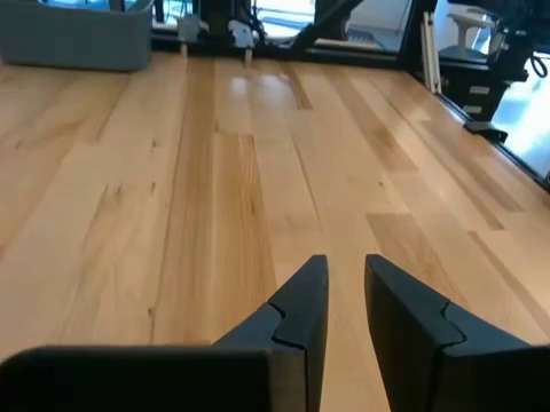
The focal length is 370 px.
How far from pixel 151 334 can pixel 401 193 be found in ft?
0.85

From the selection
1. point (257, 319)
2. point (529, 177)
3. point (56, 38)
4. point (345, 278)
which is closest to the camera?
point (257, 319)

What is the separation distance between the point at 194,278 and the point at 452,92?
0.71 metres

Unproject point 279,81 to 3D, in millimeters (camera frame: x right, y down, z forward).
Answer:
(8, -199, 599)

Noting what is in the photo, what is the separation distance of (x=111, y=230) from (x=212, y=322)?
4.59 inches

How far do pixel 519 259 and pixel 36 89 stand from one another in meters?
0.57

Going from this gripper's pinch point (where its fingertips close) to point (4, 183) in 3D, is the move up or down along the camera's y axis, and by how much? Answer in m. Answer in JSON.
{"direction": "up", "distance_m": 0.039}

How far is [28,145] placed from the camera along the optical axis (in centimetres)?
38.0

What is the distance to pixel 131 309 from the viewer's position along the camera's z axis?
23.8 centimetres

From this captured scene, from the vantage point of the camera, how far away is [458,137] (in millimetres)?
492

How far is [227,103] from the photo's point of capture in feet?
1.66

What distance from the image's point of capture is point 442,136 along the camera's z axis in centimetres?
48.7

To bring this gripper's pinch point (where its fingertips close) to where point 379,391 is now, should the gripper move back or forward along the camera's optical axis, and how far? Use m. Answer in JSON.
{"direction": "forward", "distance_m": 0.095}

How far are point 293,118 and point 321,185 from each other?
0.16 m

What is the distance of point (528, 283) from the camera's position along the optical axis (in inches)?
10.90

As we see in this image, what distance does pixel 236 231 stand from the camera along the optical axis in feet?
0.99

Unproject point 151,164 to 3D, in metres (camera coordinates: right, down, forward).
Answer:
(-0.117, -0.040, 0.373)

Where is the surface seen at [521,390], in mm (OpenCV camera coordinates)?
(26, 20, 36)

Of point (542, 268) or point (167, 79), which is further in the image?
point (167, 79)

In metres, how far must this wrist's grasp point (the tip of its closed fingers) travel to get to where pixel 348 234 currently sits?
0.21

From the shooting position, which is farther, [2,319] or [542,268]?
[542,268]

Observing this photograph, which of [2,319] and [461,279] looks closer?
[2,319]

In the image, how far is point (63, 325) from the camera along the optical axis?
0.23 metres

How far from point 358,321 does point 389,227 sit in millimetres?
109

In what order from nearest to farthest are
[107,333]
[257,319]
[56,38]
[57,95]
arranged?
[257,319] → [107,333] → [57,95] → [56,38]

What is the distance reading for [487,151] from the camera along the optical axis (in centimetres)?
46.3

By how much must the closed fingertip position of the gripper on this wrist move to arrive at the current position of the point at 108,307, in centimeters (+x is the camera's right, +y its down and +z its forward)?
(-12.4, 4.2, 13.1)
